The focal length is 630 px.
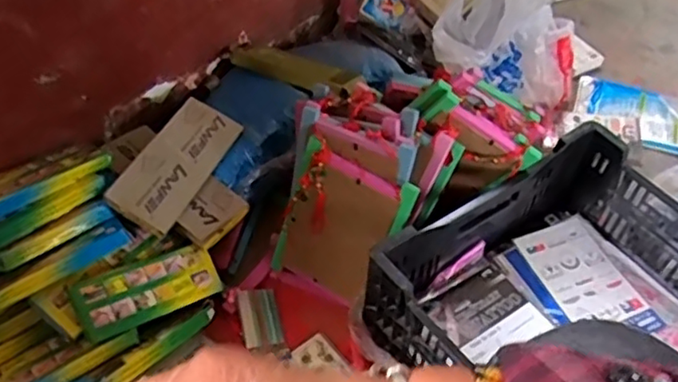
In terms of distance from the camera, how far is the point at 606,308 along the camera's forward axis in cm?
86.4

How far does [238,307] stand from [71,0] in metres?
0.446

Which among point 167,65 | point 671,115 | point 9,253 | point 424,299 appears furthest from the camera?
point 671,115

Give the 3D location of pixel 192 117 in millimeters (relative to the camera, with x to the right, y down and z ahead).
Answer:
(-207, -103, 895)

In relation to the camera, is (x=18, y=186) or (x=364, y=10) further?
(x=364, y=10)

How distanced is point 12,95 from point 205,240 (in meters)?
0.287

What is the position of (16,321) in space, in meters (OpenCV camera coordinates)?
(-0.406, 0.164, 0.796)

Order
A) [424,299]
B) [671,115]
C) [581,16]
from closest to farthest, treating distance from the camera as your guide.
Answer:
[424,299] → [671,115] → [581,16]

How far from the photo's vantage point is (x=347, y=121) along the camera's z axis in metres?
0.835

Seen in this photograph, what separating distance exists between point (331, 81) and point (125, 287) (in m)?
0.451

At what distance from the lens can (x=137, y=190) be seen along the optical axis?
2.650 ft

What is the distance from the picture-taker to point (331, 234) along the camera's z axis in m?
0.851

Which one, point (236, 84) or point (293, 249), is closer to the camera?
point (293, 249)

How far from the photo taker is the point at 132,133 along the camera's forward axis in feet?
3.003

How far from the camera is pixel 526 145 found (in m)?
0.842

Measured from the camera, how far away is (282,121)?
926mm

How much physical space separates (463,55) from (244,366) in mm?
950

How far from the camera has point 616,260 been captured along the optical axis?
914 millimetres

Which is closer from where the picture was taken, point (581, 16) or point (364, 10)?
point (364, 10)

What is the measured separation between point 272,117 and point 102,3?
27.3cm

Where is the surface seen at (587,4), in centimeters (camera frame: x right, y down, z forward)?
(56.5, -42.4, 144.1)

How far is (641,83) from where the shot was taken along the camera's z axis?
4.307 ft

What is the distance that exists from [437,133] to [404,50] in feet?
1.176
